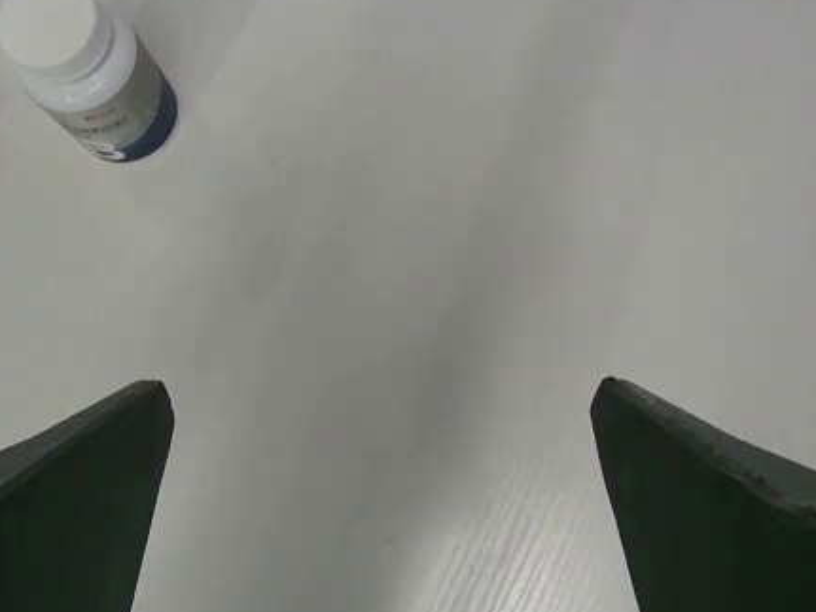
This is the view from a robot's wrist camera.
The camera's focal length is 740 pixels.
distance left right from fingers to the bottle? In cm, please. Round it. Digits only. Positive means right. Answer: -11
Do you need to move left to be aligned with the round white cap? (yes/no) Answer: yes
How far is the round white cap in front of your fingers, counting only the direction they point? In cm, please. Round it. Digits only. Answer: 17
